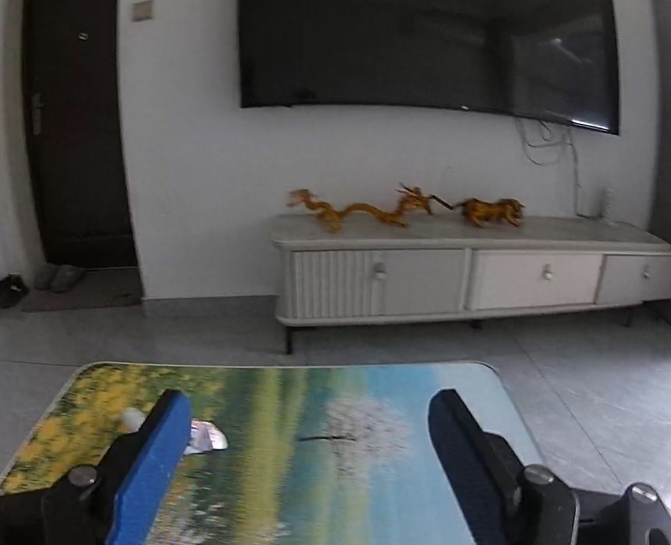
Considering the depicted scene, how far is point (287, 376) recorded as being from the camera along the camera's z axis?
1.630 feet

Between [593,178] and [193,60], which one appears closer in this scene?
[193,60]

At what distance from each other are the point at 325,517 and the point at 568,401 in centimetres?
109.0

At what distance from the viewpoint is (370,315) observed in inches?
51.97

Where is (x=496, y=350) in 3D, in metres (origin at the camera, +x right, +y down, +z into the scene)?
(0.591, 0.278, 1.362)

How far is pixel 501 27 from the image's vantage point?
47.14 inches

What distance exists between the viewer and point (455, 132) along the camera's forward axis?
139.3 cm

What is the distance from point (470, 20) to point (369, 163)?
681 millimetres

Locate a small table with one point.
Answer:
(381,500)

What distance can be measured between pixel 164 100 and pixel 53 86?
1174mm

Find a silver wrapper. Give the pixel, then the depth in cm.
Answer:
(207,435), 37.5 cm

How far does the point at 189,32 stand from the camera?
3.929ft

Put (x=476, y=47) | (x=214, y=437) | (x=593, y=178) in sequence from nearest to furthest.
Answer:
(x=214, y=437)
(x=476, y=47)
(x=593, y=178)

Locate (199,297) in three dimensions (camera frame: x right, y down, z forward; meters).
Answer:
(-0.558, 0.101, 1.577)

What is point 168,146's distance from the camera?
4.420 feet

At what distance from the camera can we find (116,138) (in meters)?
1.850

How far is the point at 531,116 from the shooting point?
1342 millimetres

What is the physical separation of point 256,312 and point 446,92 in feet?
3.685
